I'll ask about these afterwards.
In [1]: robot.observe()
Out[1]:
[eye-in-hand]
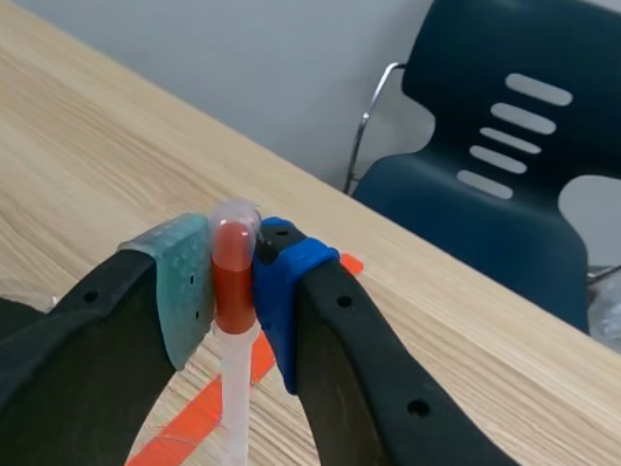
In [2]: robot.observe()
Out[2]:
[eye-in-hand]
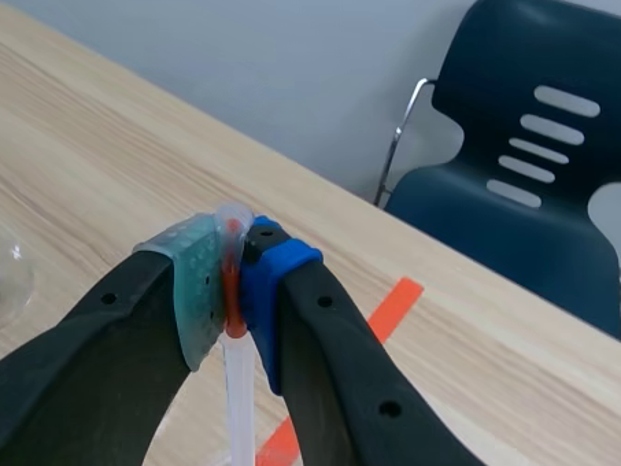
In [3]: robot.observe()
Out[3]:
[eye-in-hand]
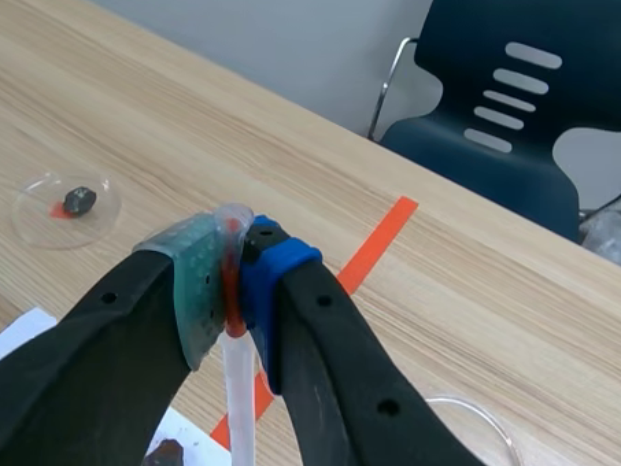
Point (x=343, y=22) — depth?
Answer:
approximately 114cm
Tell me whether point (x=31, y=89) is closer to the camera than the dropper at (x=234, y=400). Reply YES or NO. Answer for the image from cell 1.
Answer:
NO
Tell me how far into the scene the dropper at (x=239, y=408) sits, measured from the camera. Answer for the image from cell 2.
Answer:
approximately 13cm
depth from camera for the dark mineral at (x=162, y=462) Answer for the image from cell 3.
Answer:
approximately 32cm
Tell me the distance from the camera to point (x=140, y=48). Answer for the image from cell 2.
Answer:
approximately 102cm
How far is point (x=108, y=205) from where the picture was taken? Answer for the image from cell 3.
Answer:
approximately 48cm
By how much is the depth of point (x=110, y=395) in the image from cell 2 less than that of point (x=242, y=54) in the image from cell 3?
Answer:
110cm
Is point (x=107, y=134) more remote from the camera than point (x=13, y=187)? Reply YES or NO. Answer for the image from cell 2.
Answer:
YES
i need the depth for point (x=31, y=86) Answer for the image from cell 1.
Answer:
approximately 48cm
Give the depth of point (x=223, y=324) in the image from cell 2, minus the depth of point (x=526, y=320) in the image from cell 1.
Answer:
-29cm
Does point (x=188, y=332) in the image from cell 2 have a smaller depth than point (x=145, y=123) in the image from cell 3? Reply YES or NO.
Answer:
YES
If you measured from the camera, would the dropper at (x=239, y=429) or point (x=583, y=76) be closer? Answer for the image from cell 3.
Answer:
the dropper at (x=239, y=429)
